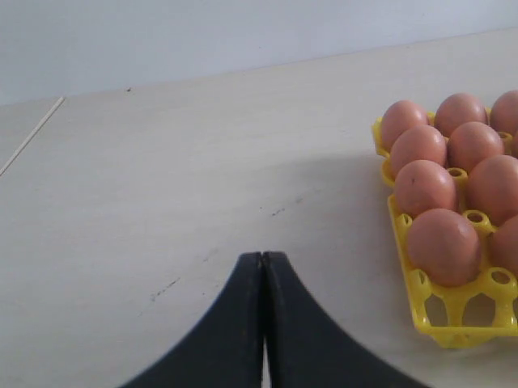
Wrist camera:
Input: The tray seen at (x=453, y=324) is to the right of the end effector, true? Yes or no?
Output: Yes
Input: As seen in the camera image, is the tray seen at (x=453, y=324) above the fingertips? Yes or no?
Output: No
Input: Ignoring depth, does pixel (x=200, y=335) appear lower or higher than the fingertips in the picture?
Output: Lower
